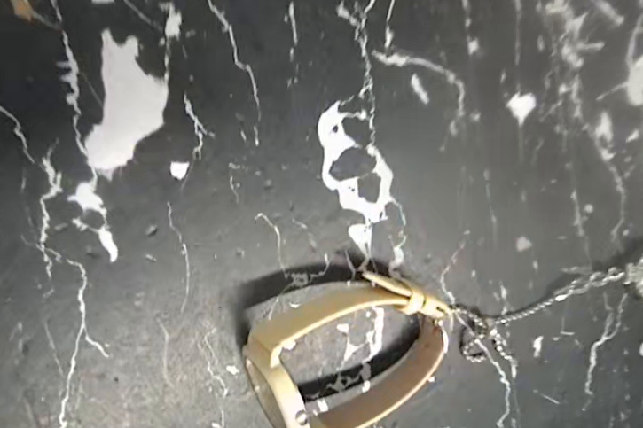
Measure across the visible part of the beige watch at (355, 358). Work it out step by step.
Physical size ≈ 4.9 cm
Edges: (323, 293), (385, 416)
Apparent size = √((385 - 323)² + (416 - 293)²) = 138 px
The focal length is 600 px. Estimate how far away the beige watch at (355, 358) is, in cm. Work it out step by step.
Distance = focal length · physical size / apparent size = 600 · 4.9 / 138 = 21.3 cm
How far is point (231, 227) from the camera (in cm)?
20.6
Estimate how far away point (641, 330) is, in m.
0.255
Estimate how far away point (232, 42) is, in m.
0.196
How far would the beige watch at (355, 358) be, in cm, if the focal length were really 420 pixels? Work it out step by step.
Distance = focal length · physical size / apparent size = 420 · 4.9 / 138 = 14.9 cm
